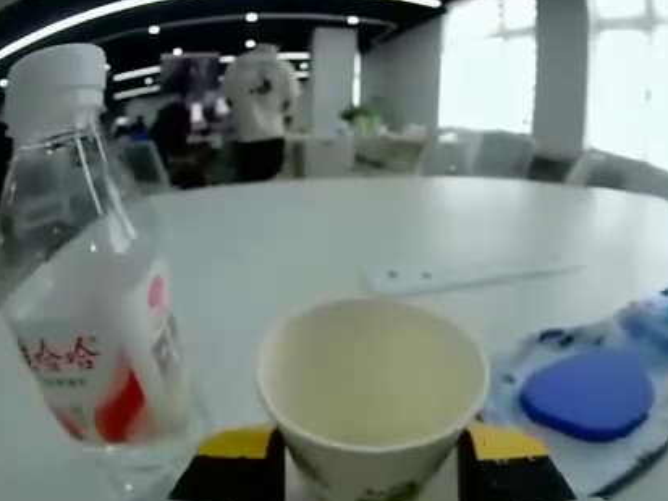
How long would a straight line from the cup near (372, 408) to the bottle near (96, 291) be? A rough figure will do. About 4 in, straight-line.
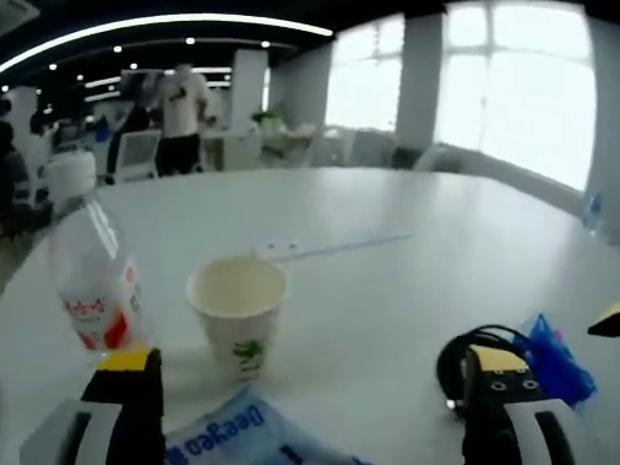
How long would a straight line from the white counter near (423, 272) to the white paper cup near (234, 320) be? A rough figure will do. About 11 in, straight-line.
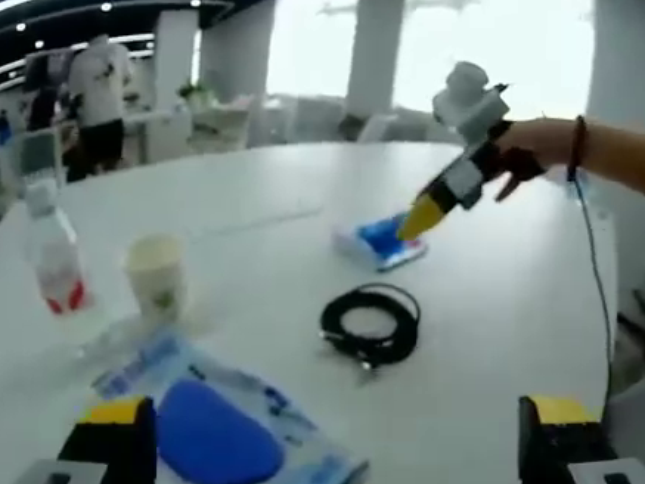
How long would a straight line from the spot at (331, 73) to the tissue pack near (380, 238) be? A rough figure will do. About 134 in, straight-line.
